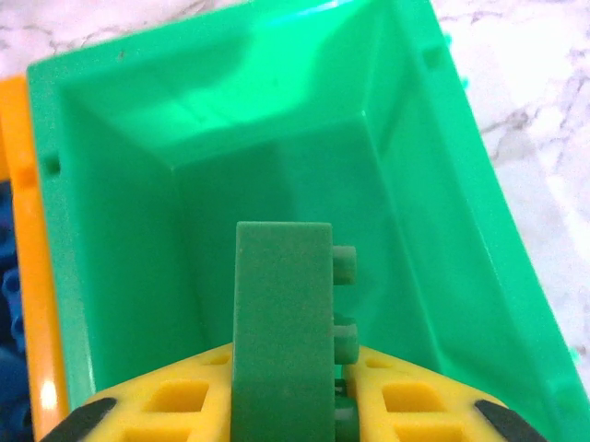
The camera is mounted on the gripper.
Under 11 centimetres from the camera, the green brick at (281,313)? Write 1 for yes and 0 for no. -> 1
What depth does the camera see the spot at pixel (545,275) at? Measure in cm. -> Around 15.8 centimetres.
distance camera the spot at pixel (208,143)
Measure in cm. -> That's 16.6 centimetres.
